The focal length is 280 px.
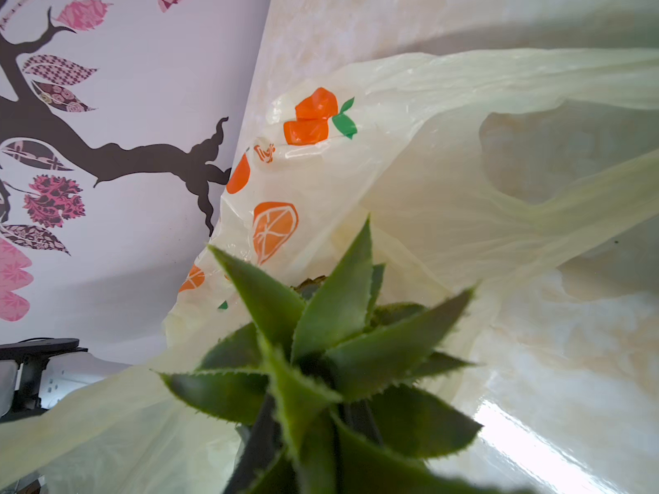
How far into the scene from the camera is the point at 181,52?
0.492m

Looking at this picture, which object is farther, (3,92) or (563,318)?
(3,92)

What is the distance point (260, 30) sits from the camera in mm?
573

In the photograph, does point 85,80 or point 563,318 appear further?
point 85,80

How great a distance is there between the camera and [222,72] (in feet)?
1.796

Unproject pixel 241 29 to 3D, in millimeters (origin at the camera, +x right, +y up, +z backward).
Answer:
(-184, 422, -548)

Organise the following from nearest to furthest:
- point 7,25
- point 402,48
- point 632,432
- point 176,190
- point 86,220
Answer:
point 632,432 < point 402,48 < point 7,25 < point 86,220 < point 176,190

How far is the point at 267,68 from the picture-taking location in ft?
1.653

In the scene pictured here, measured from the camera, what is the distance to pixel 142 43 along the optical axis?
450mm

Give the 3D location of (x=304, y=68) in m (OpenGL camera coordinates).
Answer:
(-0.040, 0.259, -0.422)

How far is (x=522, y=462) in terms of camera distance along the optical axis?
20.0 centimetres

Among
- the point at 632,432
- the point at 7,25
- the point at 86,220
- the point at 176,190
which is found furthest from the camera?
the point at 176,190

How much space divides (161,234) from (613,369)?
0.662m

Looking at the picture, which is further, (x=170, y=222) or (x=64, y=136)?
(x=170, y=222)

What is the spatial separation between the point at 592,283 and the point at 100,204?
0.664 meters

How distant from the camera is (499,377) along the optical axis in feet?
0.698

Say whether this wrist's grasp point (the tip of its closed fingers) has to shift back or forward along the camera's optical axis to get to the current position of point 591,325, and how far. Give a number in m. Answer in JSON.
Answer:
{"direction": "forward", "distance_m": 0.087}

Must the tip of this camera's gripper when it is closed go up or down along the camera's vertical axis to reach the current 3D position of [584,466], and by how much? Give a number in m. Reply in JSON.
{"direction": "down", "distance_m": 0.073}

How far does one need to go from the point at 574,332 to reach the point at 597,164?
3.92 inches

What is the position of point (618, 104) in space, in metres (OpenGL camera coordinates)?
(0.178, 0.082, -0.183)

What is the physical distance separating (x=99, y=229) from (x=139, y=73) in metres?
0.278

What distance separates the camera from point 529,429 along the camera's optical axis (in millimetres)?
199

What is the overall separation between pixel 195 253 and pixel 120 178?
0.210m

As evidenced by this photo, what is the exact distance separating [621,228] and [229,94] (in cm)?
62.6

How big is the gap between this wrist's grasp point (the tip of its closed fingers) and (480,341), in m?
0.176

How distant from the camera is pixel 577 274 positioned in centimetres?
18.9

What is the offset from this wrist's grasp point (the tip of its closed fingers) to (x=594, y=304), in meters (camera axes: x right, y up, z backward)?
(0.167, 0.015, -0.087)
